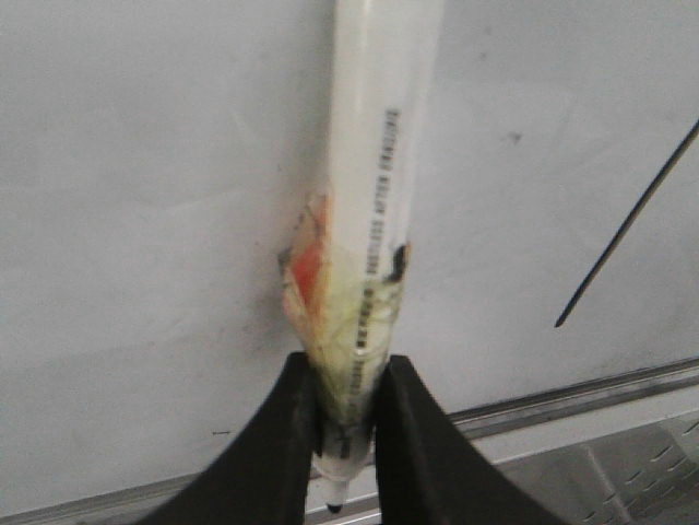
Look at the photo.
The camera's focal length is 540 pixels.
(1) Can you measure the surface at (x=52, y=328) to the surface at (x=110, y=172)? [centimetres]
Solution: Roughly 5 centimetres
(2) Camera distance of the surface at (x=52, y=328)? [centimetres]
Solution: Roughly 12 centimetres
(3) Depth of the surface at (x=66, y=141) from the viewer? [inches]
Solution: Roughly 4 inches
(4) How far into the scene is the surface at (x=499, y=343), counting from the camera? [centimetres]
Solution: Roughly 18 centimetres
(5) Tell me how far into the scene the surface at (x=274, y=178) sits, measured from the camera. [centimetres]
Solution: Roughly 11 centimetres
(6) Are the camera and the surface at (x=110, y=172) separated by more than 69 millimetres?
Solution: Yep
